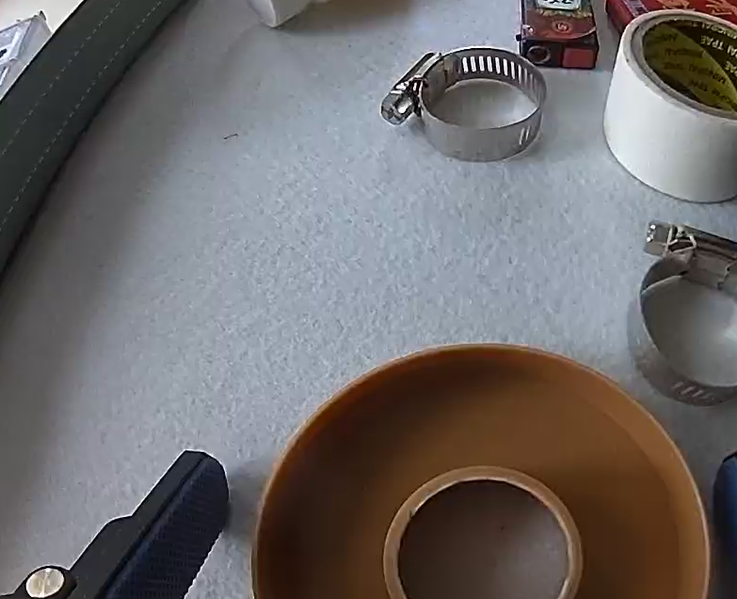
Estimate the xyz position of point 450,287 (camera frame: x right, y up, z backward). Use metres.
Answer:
(0.019, 0.003, -0.132)

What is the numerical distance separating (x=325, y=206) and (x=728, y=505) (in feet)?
0.384

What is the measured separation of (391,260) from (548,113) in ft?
0.212

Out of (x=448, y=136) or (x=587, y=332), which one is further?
(x=448, y=136)

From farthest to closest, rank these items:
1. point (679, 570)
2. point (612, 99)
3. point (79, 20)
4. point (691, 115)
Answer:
1. point (79, 20)
2. point (612, 99)
3. point (691, 115)
4. point (679, 570)

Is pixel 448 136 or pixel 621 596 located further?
pixel 448 136

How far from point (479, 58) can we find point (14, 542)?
0.183 meters

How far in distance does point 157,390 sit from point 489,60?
0.127m

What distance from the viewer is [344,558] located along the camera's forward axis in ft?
0.336

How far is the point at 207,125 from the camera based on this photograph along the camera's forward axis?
0.171 metres

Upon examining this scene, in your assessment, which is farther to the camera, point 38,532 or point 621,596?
point 38,532

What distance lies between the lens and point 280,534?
10.4cm

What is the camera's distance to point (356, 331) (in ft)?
0.427

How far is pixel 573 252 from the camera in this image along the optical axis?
131 millimetres

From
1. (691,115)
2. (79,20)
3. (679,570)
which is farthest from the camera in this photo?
(79,20)

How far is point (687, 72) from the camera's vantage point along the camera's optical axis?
5.39 inches

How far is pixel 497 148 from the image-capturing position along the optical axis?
0.143 metres

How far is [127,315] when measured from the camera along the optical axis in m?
0.142

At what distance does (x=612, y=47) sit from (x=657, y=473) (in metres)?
0.137

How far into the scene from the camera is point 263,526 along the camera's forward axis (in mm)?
102

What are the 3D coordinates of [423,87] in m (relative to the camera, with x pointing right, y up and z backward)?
(0.014, 0.058, -0.150)

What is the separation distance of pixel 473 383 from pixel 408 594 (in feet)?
0.140

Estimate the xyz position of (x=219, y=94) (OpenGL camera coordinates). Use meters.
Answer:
(-0.051, 0.066, -0.178)
